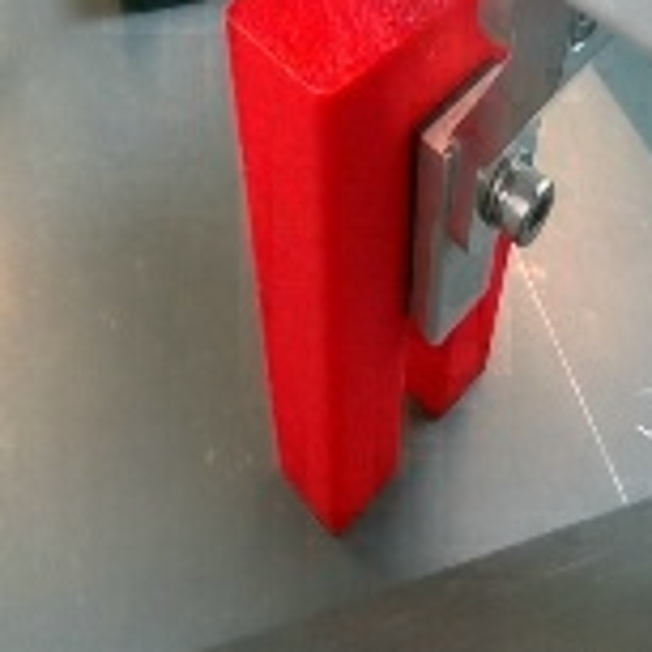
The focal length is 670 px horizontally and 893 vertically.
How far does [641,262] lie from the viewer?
0.214 meters

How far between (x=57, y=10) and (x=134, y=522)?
180 mm

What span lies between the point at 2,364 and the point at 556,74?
0.162 m

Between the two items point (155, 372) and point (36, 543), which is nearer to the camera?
point (36, 543)

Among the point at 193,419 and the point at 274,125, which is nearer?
the point at 274,125

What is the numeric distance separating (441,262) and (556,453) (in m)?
0.074

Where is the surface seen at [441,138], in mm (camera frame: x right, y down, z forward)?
(20, -25, 118)

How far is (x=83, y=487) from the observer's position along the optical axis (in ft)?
0.584

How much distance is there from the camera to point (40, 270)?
0.214 metres

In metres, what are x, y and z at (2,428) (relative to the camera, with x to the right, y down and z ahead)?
(-0.089, 0.021, 0.187)

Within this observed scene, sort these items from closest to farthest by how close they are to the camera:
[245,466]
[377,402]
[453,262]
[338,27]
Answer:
[338,27], [453,262], [377,402], [245,466]

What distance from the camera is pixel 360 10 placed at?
0.112 meters

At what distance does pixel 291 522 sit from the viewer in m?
0.172

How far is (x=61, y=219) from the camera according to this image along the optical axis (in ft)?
0.735

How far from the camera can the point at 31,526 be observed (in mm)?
173

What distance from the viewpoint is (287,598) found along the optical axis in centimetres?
16.3

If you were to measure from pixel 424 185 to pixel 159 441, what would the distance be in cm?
9.8

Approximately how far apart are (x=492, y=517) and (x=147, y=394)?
10.0cm

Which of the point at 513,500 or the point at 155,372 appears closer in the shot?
the point at 513,500

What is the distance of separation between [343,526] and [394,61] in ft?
0.307

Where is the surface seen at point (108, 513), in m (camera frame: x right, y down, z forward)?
(-0.056, 0.037, 0.174)

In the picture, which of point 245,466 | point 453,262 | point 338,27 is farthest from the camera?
point 245,466

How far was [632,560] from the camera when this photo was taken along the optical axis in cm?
13.9
